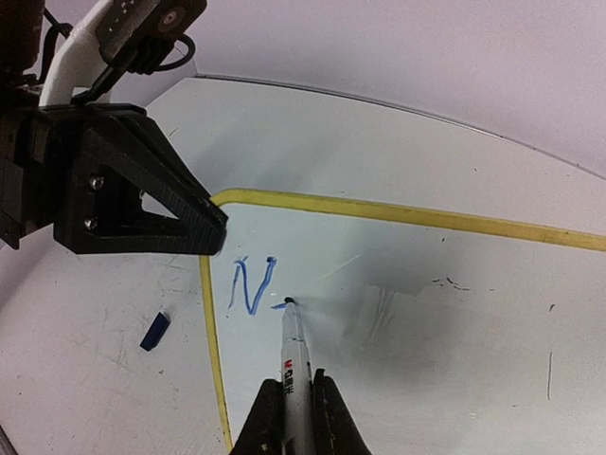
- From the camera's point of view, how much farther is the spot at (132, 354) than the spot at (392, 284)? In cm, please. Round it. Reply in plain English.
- Roughly 17 centimetres farther from the camera.
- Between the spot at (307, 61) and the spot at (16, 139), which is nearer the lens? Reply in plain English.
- Should be the spot at (16, 139).
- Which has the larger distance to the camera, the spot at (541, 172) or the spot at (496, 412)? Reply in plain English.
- The farther one is the spot at (541, 172).
